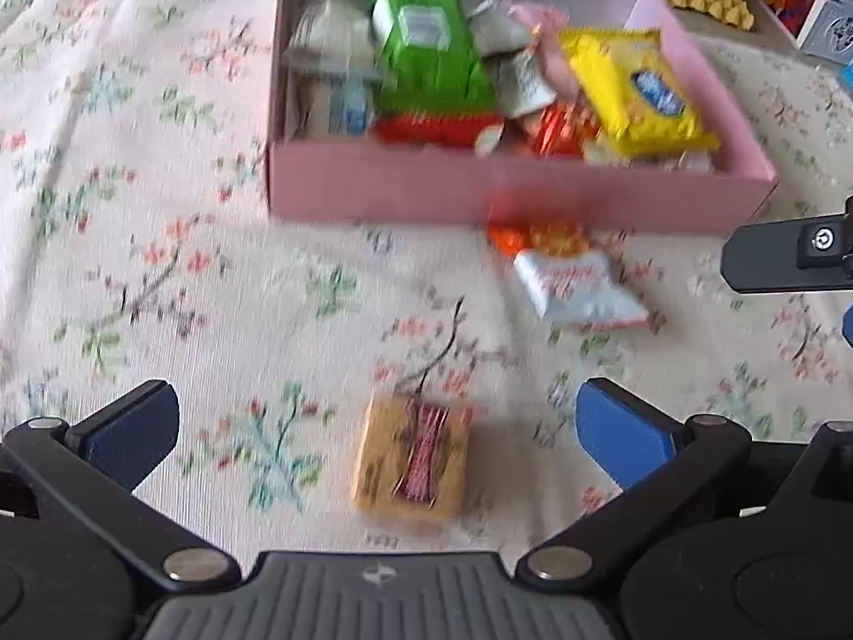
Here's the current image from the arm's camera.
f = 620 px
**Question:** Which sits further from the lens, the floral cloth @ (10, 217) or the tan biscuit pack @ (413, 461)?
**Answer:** The floral cloth.

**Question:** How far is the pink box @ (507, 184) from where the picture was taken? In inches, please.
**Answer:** Around 9.9 inches.

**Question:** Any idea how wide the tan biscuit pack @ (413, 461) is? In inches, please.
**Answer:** Around 1.4 inches.

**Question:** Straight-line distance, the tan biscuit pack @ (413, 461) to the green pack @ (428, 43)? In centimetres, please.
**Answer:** Around 18.8 centimetres.

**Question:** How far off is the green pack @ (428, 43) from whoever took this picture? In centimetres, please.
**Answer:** Around 27.9 centimetres.

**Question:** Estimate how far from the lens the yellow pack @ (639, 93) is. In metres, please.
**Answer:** Around 0.280 metres.

